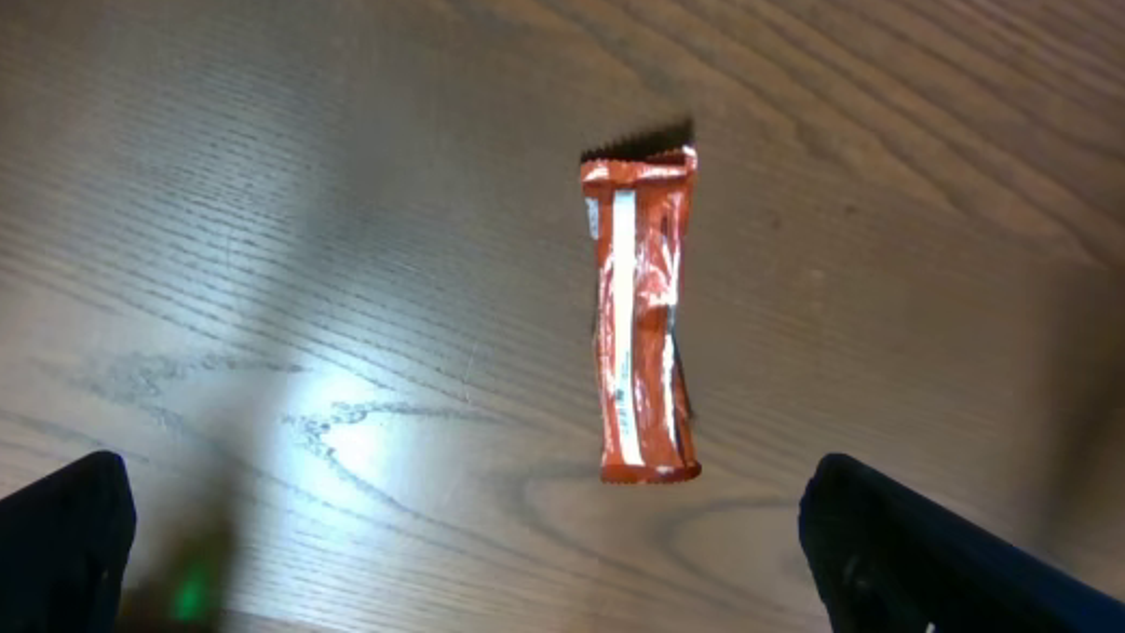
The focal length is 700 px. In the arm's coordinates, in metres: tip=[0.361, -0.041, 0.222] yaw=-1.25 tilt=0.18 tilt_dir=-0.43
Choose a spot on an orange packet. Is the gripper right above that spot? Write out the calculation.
Orange packet: pixel (640, 171)
Spot straight below the gripper: (399, 156)
Gap right in the picture: about 0.107 m
Gap up in the picture: about -0.005 m
Picture right, in the arm's axes = (cos(yaw), sin(yaw)) = (cos(-1.25), sin(-1.25)) = (0.315, -0.949)
Picture up, in the arm's axes = (-sin(yaw), cos(yaw)) = (0.949, 0.315)
Move = gap right * picture right + gap up * picture up = 0.107 * (0.315, -0.949) + (-0.005) * (0.949, 0.315) = (0.029, -0.103) m
New position = tip + move = (0.361, -0.041) + (0.029, -0.103) = (0.390, -0.144) m
Distance to move = sqrt(0.029^2 + (-0.103)^2) = 0.107 m
Lined up (within 0.02 m)? 0.107 >= 0.02, so no
